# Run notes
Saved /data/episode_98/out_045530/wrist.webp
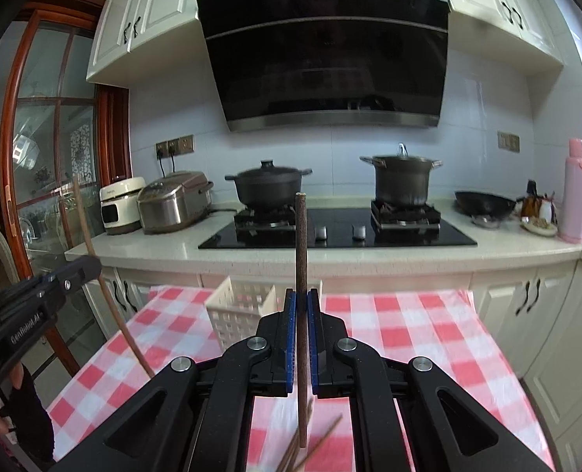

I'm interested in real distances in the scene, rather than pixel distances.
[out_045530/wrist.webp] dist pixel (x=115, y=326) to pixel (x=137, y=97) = 49.7 in
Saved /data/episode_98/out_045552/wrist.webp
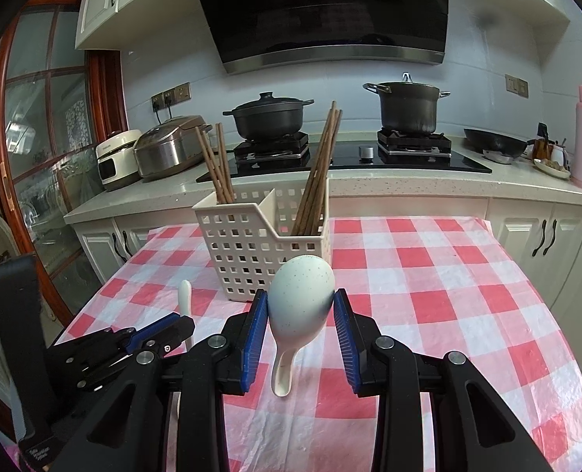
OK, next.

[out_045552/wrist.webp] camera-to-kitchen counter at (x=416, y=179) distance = 17.2 in
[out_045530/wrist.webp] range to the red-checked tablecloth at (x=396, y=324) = 16.9 in
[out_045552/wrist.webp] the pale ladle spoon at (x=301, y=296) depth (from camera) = 4.6 in
